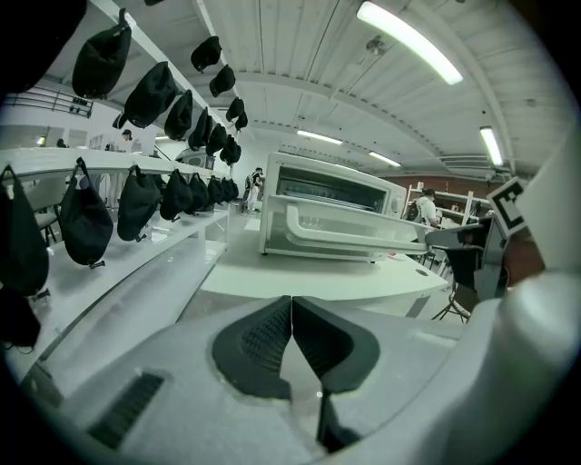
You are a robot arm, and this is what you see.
Camera distance of the spot at (376,269)? Use inches.
15.7

I'd like the distance from the camera to the spot at (388,277). Use inches.
14.0

Estimate the distance from the camera to the spot at (386,171). Use inches.
175.7

Estimate depth: the spot at (340,184). Use inches.
14.1

Where along the depth axis is the spot at (220,202), counting from the camera? Use inches.
41.5

Note to self: check how much farther the spot at (250,252) is from the camera than the spot at (328,295). Use inches.
5.2

For the log: distance between the spot at (220,202) and the spot at (388,277)? Use inches.
46.9

